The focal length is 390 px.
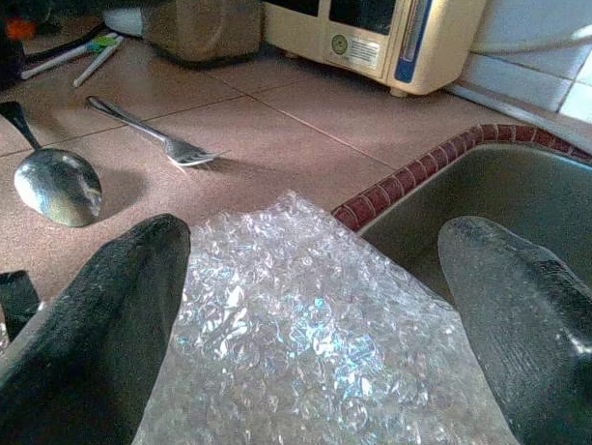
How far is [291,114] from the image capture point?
362 millimetres

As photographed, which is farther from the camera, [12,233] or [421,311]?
[12,233]

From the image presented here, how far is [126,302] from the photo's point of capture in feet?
0.212

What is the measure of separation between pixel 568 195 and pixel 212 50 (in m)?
0.395

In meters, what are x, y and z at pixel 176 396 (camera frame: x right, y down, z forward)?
(-0.039, 0.057, 0.128)

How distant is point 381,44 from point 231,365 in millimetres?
340

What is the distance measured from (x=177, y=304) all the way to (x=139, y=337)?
0.023 m

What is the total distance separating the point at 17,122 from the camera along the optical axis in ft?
1.005

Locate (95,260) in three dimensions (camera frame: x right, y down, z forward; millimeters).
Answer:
(-37, 7, 72)

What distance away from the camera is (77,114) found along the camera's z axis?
1.070ft

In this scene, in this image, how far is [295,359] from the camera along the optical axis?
0.450ft

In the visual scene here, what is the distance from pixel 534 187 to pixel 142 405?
0.419 meters

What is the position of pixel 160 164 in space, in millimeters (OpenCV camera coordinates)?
(-98, -42, 277)

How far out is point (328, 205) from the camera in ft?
0.854

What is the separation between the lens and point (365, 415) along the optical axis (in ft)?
0.403

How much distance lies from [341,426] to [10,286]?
6.53 inches

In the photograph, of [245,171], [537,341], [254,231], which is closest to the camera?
[537,341]

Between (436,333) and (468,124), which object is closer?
(436,333)

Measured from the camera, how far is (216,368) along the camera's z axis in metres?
0.135

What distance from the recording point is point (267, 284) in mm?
158

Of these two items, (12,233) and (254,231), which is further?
(12,233)

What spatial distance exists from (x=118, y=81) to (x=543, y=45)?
0.456m

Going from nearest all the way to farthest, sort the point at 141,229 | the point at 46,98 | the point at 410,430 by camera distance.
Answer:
the point at 141,229
the point at 410,430
the point at 46,98
